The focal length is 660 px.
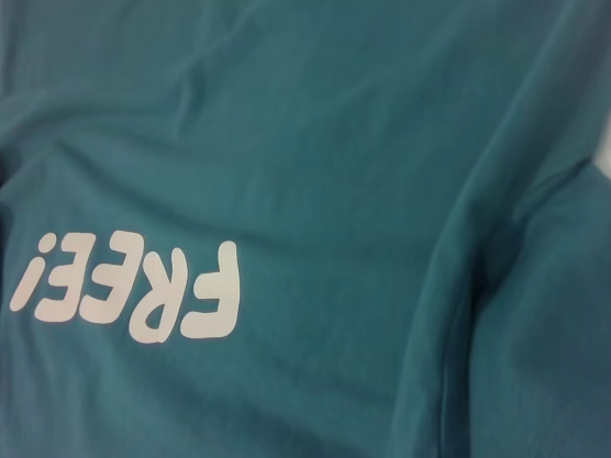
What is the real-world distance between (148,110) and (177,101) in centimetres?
2.3

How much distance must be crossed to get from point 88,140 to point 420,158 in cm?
23.6

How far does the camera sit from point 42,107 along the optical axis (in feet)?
1.518

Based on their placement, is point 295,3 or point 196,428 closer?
point 196,428

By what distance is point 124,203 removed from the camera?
1.276 ft

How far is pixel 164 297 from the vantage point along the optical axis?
34.4cm

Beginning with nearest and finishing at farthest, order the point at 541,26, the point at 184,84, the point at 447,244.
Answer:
the point at 447,244
the point at 541,26
the point at 184,84

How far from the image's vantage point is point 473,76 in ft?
0.957

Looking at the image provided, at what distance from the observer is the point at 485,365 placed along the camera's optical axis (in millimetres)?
228

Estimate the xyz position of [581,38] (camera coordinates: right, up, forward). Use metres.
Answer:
(0.110, 0.075, 0.265)

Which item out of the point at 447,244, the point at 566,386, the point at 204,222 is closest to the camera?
the point at 566,386

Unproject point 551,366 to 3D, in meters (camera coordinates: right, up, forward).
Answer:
(0.081, -0.045, 0.220)

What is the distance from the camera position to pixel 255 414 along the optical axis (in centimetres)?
28.6

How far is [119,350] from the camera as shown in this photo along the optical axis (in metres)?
0.345

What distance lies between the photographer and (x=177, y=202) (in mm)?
365

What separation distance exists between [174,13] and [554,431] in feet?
1.123

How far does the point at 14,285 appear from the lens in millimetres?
416

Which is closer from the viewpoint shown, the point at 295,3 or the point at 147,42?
the point at 295,3

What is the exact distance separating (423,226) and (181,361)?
0.438ft

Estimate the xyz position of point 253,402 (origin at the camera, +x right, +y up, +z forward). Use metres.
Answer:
(-0.023, -0.075, 0.289)

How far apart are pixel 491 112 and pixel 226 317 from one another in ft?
0.497

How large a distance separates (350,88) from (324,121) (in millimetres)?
20

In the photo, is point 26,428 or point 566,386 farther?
point 26,428
